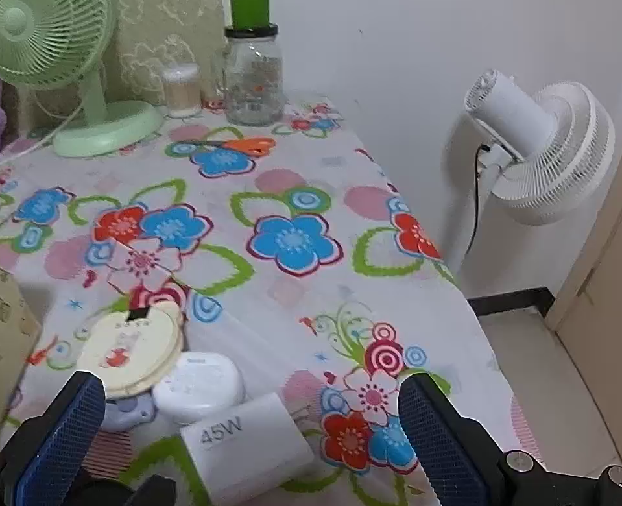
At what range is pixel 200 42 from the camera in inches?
22.30

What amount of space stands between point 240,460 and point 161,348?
8.4cm

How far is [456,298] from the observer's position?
302 millimetres

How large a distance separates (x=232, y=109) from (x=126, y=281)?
32.1 centimetres

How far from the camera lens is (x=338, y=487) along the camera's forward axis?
18.6 cm

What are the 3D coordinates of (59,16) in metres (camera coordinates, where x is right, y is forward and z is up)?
(-0.258, 0.312, 0.263)

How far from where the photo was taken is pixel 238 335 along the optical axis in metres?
0.262

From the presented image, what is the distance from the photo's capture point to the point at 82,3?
1.033 feet

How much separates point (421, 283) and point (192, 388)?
19.5cm

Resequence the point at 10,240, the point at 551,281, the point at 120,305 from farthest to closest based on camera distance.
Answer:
the point at 551,281, the point at 10,240, the point at 120,305

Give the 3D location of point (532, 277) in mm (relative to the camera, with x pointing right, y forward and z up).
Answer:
(737, 1172, -71)

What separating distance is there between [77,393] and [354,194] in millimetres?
350

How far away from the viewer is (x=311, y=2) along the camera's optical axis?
56.2 cm

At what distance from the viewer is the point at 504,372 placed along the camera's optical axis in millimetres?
1095

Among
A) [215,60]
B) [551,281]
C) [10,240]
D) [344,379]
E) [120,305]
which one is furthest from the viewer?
[551,281]

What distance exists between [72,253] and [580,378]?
4.670 ft

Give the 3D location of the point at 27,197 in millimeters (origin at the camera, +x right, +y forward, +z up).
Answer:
(-334, 386, 71)

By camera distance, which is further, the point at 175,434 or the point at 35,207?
the point at 35,207

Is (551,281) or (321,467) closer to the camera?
(321,467)

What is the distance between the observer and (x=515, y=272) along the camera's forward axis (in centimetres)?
113.3

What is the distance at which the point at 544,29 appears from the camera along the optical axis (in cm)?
63.7

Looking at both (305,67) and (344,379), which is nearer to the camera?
(344,379)

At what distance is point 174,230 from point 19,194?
0.792 ft
